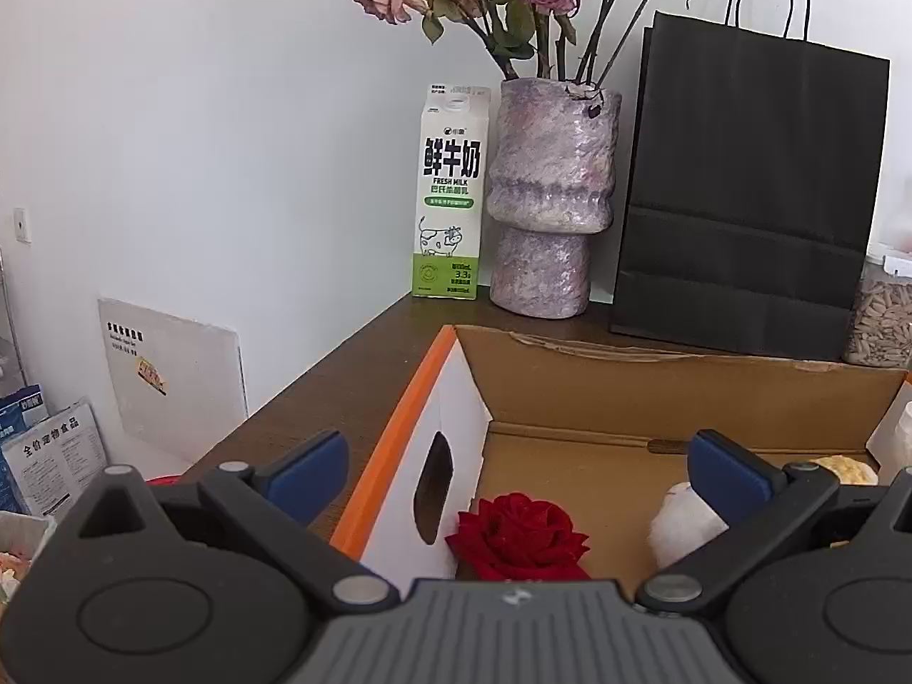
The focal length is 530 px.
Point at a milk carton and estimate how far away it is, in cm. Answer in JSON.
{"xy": [453, 123], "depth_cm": 53.4}
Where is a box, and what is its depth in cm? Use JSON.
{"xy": [588, 429], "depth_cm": 33.3}
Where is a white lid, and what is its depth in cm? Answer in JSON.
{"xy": [898, 265], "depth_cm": 45.2}
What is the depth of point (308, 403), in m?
0.349
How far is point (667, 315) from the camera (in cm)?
52.5
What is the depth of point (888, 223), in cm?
54.8
